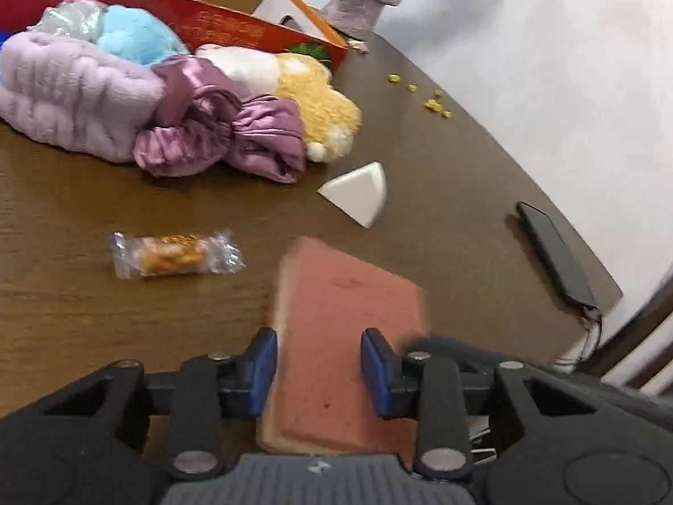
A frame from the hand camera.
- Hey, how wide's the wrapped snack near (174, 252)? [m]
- 0.018 m.
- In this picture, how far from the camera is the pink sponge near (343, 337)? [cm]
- 17.1 cm.
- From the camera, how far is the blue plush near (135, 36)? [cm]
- 22.9 cm.
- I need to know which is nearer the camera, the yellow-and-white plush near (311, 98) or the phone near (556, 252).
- The yellow-and-white plush.
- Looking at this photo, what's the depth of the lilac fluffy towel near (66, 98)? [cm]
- 18.3 cm.
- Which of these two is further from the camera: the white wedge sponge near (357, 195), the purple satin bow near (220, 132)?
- The white wedge sponge.
